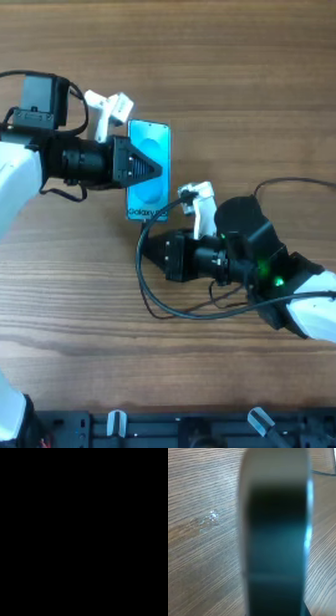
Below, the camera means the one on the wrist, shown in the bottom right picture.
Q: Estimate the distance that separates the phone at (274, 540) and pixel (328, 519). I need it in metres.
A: 0.388 m
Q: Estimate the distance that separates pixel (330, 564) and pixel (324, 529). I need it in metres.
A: 0.081 m
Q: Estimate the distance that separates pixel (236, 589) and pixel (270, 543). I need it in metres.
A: 0.201 m
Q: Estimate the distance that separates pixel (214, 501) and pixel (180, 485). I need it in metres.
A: 0.036 m
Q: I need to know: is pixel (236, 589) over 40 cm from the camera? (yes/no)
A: no
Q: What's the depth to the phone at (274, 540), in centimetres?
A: 4.6 cm
